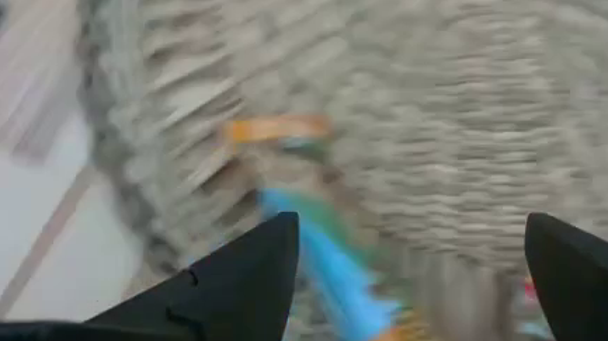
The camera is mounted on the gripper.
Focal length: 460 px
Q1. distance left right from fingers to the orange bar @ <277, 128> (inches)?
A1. Left 1.9 inches

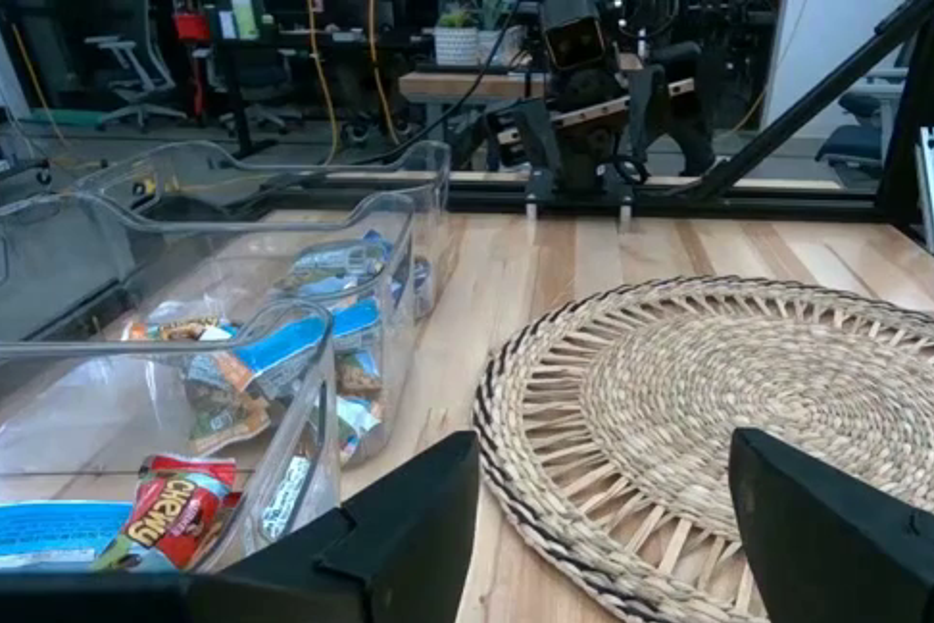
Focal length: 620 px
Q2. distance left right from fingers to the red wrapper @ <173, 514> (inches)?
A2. Left 5.8 inches

